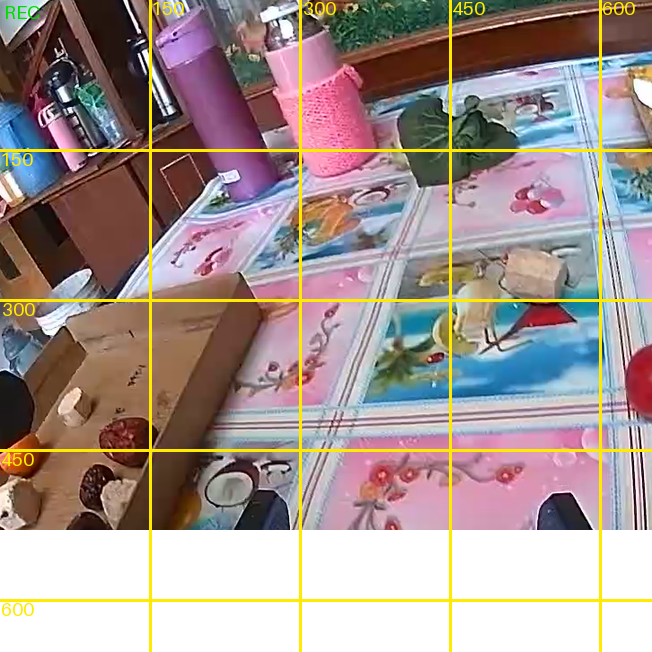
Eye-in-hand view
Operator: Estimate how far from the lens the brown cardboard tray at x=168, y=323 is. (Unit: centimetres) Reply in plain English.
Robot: The brown cardboard tray at x=168, y=323 sits about 41.5 cm away.
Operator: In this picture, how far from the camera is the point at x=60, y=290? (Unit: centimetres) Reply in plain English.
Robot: Maybe 204.1 cm.
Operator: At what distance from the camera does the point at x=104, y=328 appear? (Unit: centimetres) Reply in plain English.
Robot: 44.2 cm, roughly.
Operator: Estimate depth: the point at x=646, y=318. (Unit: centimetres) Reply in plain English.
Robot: 24.2 cm, roughly.
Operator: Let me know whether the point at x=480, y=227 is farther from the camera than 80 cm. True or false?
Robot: false
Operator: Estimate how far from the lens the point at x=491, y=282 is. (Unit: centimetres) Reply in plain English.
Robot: Approximately 31.4 cm.
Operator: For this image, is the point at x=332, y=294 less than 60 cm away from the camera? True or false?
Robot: true
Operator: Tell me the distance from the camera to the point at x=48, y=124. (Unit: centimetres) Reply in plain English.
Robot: Its depth is about 159.2 cm.
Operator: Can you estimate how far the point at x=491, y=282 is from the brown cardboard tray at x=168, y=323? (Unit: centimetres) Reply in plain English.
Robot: Just about 24.4 cm.
